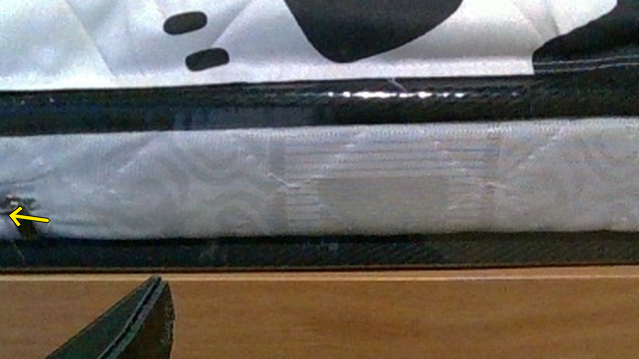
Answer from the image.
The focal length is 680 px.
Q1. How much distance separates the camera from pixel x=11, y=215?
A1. 10.2 inches.

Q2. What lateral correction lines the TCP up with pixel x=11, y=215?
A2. 6.1 inches to the left.

